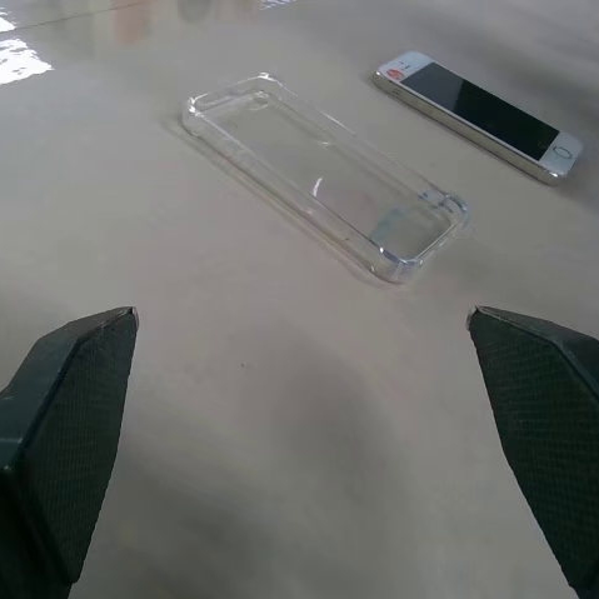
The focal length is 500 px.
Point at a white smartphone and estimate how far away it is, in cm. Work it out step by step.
Location: (500, 128)
Edges: (384, 64), (571, 166)
Apparent size = √((571 − 384)² + (166 − 64)²) = 213 px
Real size ≈ 11.6 cm
Distance = focal length × real size ÷ apparent size = 500 × 11.6 ÷ 213 = 27.2 cm
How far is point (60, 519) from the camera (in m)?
0.06
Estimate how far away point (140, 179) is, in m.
0.18
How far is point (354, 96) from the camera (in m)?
0.27
